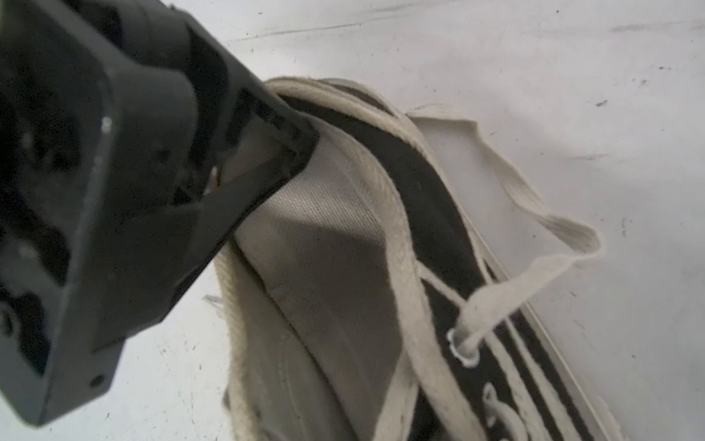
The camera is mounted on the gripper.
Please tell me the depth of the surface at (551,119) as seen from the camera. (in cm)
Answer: 18.3 centimetres
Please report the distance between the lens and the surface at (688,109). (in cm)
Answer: 16.1 centimetres
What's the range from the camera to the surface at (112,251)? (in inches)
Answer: 2.8 inches
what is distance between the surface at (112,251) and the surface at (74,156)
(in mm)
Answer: 14 millimetres
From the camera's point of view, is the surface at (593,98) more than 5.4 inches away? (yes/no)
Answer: yes
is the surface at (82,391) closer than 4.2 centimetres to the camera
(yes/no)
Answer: no
